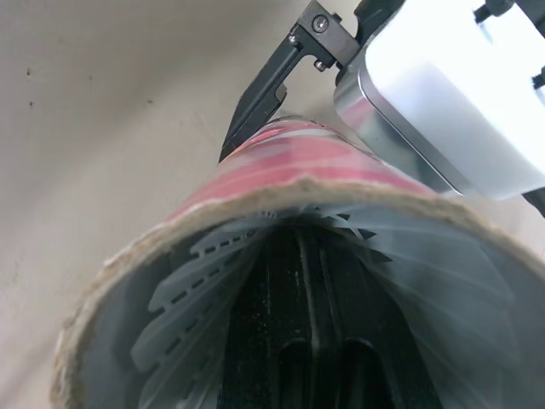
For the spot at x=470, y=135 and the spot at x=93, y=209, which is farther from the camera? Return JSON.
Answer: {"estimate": "spot at x=93, y=209"}
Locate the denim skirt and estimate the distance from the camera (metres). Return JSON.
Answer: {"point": null, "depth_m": null}
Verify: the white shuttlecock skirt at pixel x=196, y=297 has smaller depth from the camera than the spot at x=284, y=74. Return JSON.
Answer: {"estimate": true}
